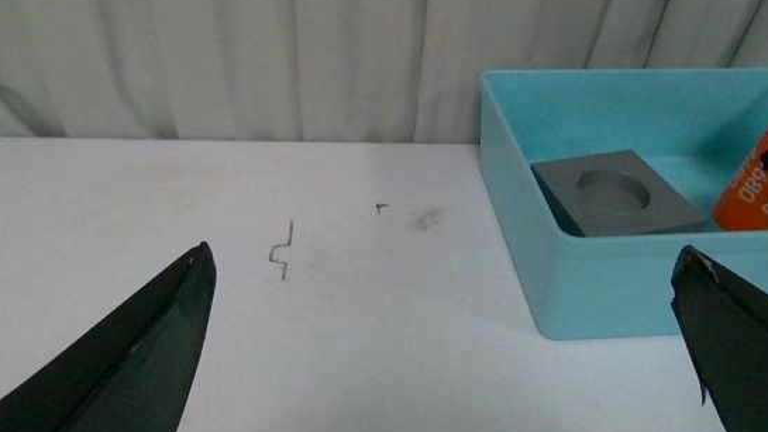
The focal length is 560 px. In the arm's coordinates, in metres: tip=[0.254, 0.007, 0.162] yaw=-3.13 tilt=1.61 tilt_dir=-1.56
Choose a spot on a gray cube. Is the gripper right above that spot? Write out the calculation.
Gray cube: at (602, 194)
Where the gripper would land: below the image
Error right in the image: about 0.164 m
Error up in the image: about 0.272 m
Image right, in the arm's axes = (cos(yaw), sin(yaw)) = (cos(-3.13), sin(-3.13)) = (-1.000, -0.012)
Image up, in the arm's axes = (-sin(yaw), cos(yaw)) = (0.012, -1.000)
Move = error right * image right + error up * image up = 0.164 * (-1.000, -0.012) + 0.272 * (0.012, -1.000) = (-0.161, -0.274) m
Target = tip + move = (0.254, 0.007) + (-0.161, -0.274) = (0.093, -0.267) m
Length of the move = sqrt((-0.161)^2 + (-0.274)^2) = 0.318 m
Lined up (within 0.02 m)? 0.318 >= 0.02, so no
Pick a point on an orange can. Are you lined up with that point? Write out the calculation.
Orange can: at (763, 199)
Where the gripper would land: below the image
Error right in the image: about 0.284 m
Error up in the image: about 0.267 m
Image right, in the arm's axes = (cos(yaw), sin(yaw)) = (cos(-3.13), sin(-3.13)) = (-1.000, -0.012)
Image up, in the arm's axes = (-sin(yaw), cos(yaw)) = (0.012, -1.000)
Move = error right * image right + error up * image up = 0.284 * (-1.000, -0.012) + 0.267 * (0.012, -1.000) = (-0.281, -0.270) m
Target = tip + move = (0.254, 0.007) + (-0.281, -0.270) = (-0.027, -0.263) m
Length of the move = sqrt((-0.281)^2 + (-0.270)^2) = 0.390 m
Lined up (within 0.02 m)? 0.390 >= 0.02, so no
